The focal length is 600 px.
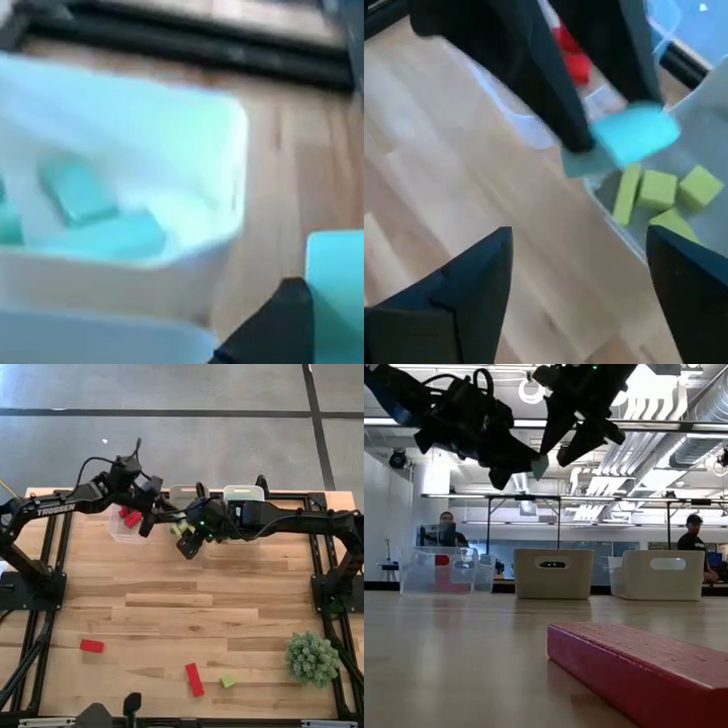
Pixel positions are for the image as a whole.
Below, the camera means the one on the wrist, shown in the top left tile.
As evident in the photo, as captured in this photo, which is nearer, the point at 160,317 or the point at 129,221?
the point at 160,317

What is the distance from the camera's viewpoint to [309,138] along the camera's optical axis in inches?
21.04

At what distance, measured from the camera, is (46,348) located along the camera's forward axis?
0.29 metres

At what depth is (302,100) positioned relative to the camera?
1.911 feet

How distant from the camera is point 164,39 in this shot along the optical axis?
60.8 centimetres

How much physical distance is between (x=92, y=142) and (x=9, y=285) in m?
0.13

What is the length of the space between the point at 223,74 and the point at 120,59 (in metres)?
0.10

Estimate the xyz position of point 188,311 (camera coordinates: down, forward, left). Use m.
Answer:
(0.077, 0.362, -0.005)

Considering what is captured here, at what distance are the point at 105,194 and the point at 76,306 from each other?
8.9cm

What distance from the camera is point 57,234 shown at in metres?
0.40

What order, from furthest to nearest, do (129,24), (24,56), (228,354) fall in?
(129,24) → (24,56) → (228,354)

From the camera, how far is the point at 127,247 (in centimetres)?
39.1

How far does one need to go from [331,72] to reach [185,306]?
1.120 feet

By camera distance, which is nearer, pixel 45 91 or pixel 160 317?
pixel 160 317

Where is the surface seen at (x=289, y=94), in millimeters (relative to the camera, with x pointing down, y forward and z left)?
(-87, 586, -106)

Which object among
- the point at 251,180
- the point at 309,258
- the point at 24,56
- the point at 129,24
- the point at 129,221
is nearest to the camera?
the point at 309,258

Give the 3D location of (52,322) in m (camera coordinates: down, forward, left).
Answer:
(0.061, 0.275, 0.054)

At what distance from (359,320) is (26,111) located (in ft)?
1.21

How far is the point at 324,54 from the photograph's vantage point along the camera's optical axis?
2.061 ft

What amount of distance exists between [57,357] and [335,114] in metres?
0.38

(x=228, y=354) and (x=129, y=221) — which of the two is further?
(x=129, y=221)

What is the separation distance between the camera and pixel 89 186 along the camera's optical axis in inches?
16.81

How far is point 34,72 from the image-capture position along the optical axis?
16.63 inches
